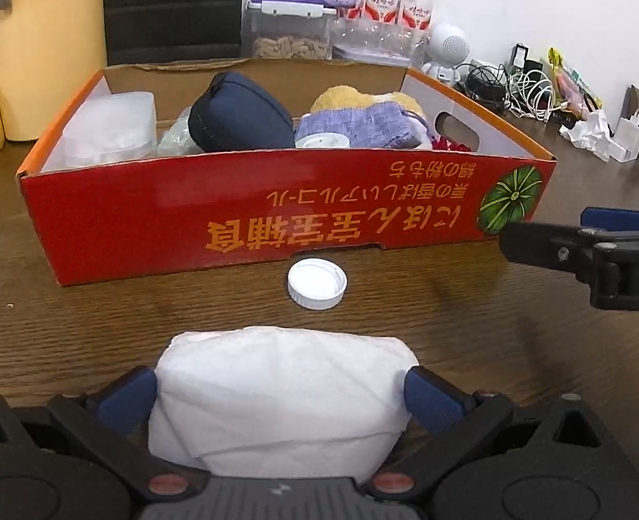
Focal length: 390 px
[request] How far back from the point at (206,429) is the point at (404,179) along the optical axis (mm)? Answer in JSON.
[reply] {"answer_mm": 81}
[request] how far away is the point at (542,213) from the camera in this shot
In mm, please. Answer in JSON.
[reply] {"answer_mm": 325}
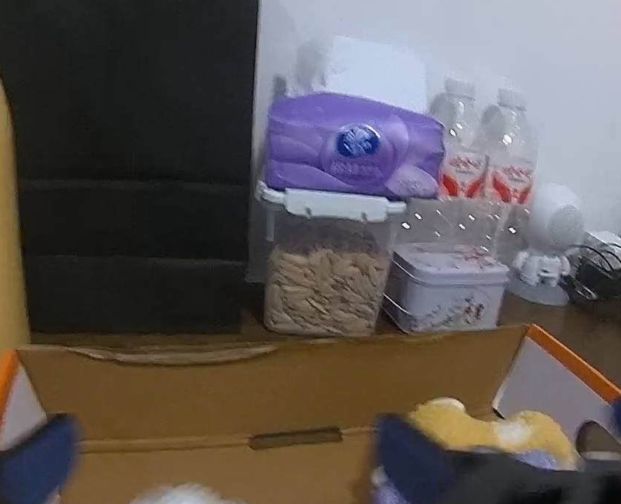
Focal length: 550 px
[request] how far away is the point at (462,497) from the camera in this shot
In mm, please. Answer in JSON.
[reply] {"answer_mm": 82}
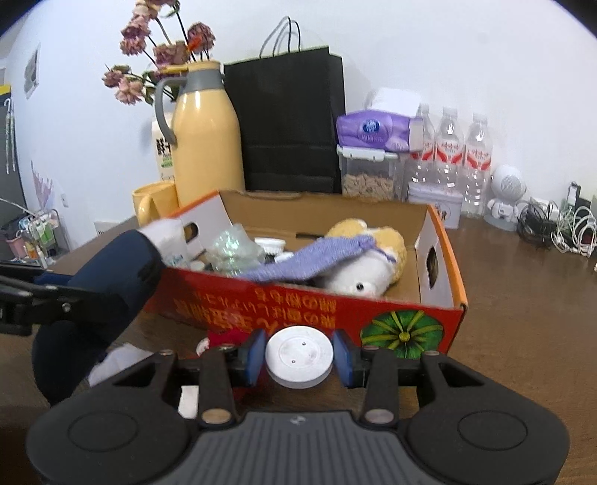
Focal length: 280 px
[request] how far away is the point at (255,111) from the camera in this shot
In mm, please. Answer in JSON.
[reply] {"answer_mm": 511}
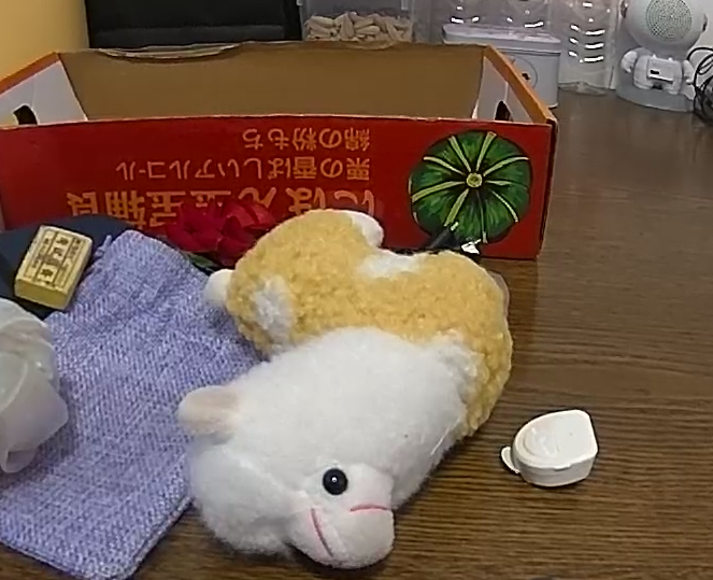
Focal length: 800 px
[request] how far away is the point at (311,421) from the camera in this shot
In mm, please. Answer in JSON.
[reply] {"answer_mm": 206}
